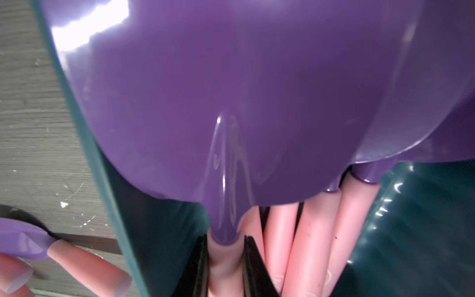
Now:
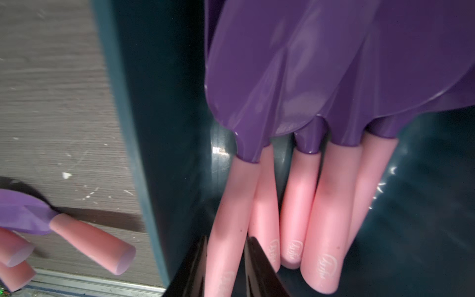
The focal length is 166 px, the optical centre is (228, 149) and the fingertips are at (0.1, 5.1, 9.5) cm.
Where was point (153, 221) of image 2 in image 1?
[137, 268]
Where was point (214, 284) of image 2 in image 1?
out of view
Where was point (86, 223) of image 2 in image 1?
[83, 249]
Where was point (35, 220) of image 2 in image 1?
[33, 246]
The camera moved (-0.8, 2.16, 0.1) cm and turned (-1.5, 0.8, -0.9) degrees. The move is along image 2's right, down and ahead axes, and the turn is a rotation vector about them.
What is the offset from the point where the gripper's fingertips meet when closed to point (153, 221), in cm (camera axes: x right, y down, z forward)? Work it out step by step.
Match in image 1: (137, 268)
Lens distortion: small, but non-square pixels can throw off triangulation
Estimated depth ≈ 8.1 cm
Right of the camera ≈ -3.7 cm
Down from the camera ≈ 3.3 cm
Offset = (right, down, depth) − fingertips = (-3.7, 3.3, 8.1) − (0.1, 5.1, 9.5) = (-3.8, -1.8, -1.4) cm
Between the fingers? no
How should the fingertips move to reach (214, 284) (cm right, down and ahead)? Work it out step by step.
Match in image 1: out of view, so can't triangulate
Estimated depth ≈ 10.0 cm
Right of the camera ≈ -0.8 cm
Down from the camera ≈ 7.6 cm
Offset = (right, down, depth) − fingertips = (-0.8, 7.6, 10.0) − (0.1, 5.1, 9.5) = (-0.9, 2.5, 0.5) cm
Between the fingers? no
